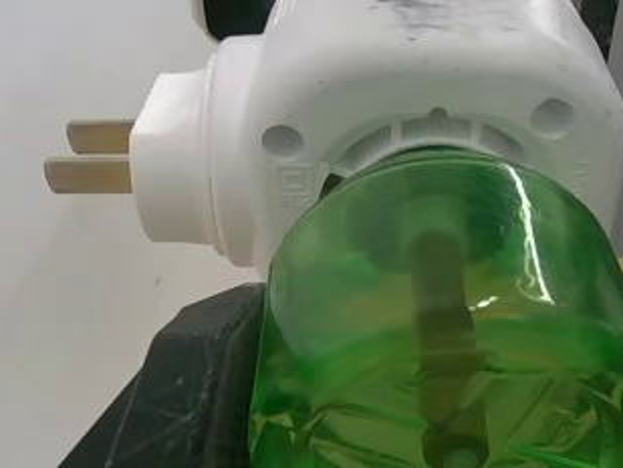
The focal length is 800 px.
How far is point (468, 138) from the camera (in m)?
0.103
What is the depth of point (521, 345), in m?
0.072
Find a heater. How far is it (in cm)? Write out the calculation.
Pixel: (420, 101)
Edges: (128, 136), (607, 69)
Size in pixels = √((607 - 128)² + (136 - 69)²) = 484 px
Real size ≈ 6.7 cm
Depth = focal length × real size / size in pixels = 800 × 6.7 / 484 = 11.1 cm
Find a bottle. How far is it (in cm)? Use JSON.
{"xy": [450, 382], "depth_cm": 7.4}
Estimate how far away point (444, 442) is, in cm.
7.7
